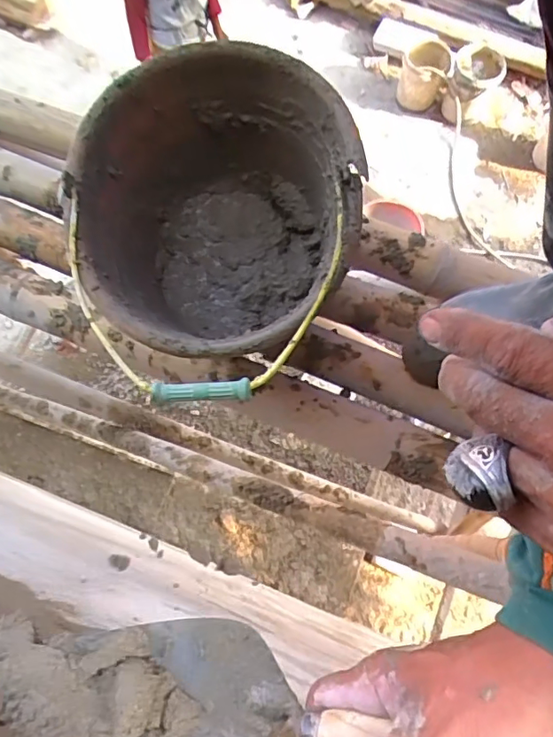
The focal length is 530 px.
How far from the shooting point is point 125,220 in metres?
0.562

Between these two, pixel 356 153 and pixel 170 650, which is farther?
pixel 356 153

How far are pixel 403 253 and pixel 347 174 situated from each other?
23.6cm

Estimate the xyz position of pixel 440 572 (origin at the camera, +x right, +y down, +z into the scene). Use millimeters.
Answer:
(245, 306, 793)

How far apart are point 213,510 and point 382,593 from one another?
0.971m

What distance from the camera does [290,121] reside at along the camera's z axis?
0.549m

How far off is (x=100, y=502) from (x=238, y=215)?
2299 mm

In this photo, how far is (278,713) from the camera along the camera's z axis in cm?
31.9

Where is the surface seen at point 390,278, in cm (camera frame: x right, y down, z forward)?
(14.2, -11.2, 66.0)

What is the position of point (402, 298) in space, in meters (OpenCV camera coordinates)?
(0.155, -0.085, 0.648)

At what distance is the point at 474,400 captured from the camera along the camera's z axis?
22.9cm

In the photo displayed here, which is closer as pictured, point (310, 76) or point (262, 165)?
point (310, 76)

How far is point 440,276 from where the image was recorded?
0.651m

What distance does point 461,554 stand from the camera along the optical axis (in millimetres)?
784

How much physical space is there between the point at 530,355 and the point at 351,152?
1.056ft

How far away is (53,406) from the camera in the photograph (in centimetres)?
152.6

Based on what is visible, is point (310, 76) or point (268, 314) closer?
point (310, 76)

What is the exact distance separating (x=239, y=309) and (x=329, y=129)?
8.79 inches

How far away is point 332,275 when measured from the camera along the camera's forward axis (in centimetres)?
42.8

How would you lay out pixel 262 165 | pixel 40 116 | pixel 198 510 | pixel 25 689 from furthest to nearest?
1. pixel 198 510
2. pixel 40 116
3. pixel 262 165
4. pixel 25 689

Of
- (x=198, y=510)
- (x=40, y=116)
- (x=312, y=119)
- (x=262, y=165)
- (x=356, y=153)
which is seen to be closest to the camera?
(x=356, y=153)

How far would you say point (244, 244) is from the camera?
0.638 metres

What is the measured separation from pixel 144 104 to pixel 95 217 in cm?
12.5
